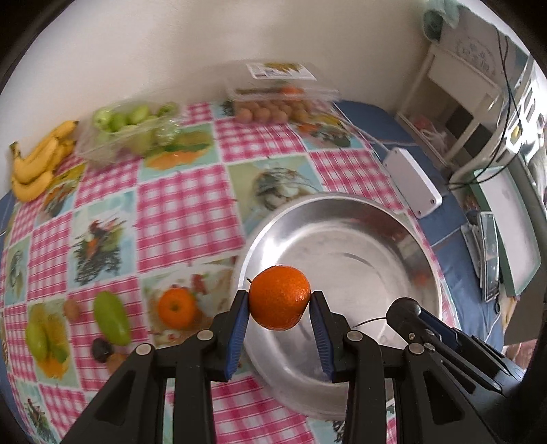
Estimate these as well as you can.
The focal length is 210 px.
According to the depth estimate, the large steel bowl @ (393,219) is 0.219 meters from the camera.
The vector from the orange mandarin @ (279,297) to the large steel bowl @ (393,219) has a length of 0.183 meters.
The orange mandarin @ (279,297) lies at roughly 0.108 meters from the camera.
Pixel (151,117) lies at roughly 0.255 meters from the camera.
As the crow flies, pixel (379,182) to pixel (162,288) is 0.322 meters.
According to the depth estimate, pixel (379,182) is 0.287 meters from the camera.
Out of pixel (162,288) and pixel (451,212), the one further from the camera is pixel (451,212).
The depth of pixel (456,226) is 0.286 meters.
